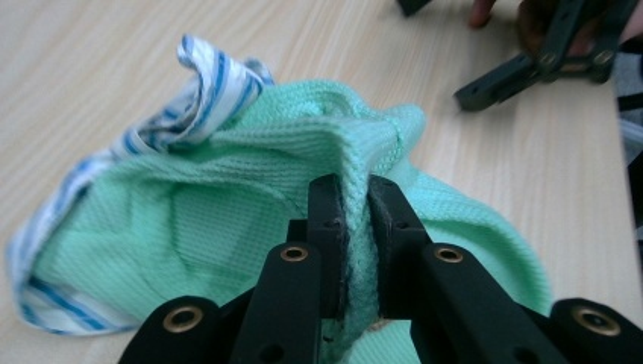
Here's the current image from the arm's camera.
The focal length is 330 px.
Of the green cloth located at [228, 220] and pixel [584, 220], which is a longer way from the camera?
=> pixel [584, 220]
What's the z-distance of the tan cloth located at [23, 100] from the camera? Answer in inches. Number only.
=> not in the image
